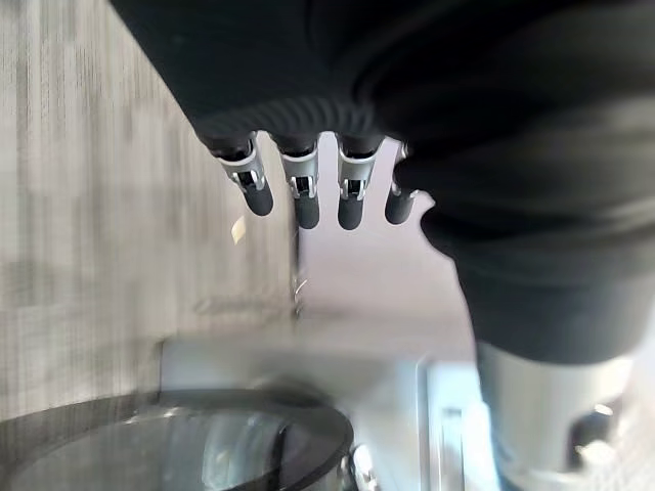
**whats closer to the camera the surface at (578, 370) or the surface at (318, 277)
Tell me briefly.**
That's the surface at (578, 370).

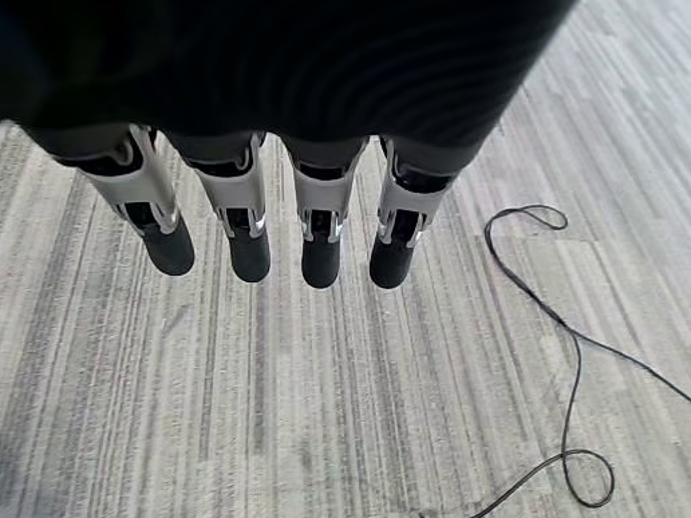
**whats closer to the camera the surface at (277, 388) or the surface at (156, 505)
Tell me briefly.**
That's the surface at (156, 505).

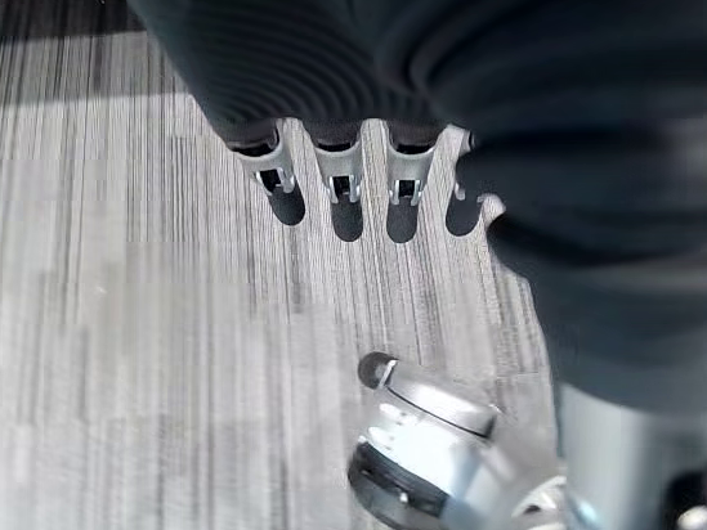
**whats closer to the camera the surface at (496, 311) or the surface at (541, 327)
Tell me briefly.**
That's the surface at (541, 327).

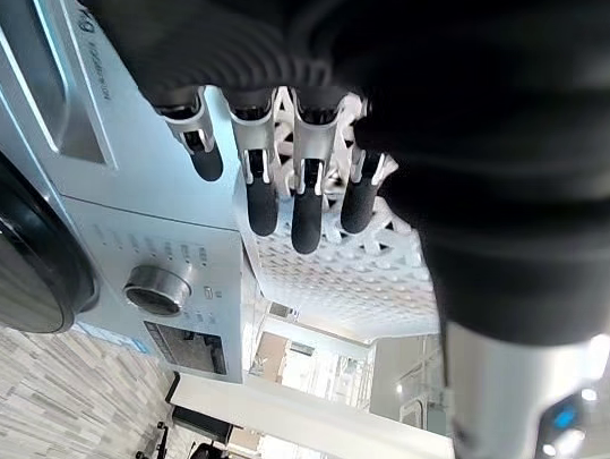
**whats closer to the camera the surface at (203, 139) or the surface at (561, 346)
Tell me briefly.**
That's the surface at (561, 346).

